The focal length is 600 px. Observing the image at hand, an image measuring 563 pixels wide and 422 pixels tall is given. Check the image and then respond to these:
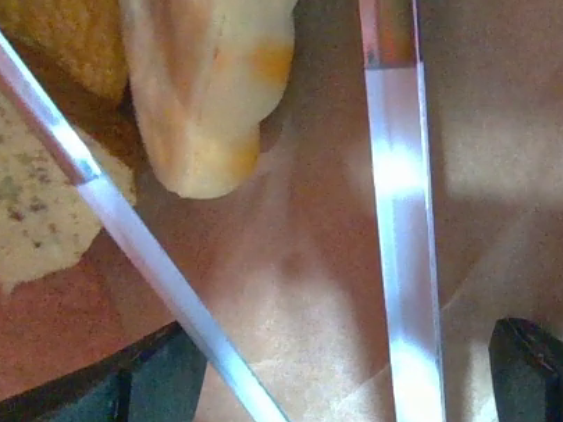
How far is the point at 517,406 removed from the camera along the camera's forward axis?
11.5cm

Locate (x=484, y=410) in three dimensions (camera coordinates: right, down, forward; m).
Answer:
(0.054, 0.054, 0.153)

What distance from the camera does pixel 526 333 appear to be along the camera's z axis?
12.0cm

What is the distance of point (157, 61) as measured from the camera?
0.430 ft

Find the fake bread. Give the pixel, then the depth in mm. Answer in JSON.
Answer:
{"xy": [206, 43], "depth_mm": 122}

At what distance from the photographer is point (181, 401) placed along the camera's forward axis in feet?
0.44

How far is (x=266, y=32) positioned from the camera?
12.2 centimetres

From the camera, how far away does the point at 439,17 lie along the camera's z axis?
0.429ft

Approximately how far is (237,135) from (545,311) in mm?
81

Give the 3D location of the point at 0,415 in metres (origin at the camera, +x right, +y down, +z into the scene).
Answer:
(-0.039, 0.029, 0.091)

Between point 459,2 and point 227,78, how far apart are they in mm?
51

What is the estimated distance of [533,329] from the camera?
122mm

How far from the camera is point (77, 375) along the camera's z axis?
4.25 inches

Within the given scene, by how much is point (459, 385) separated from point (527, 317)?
3.2 centimetres
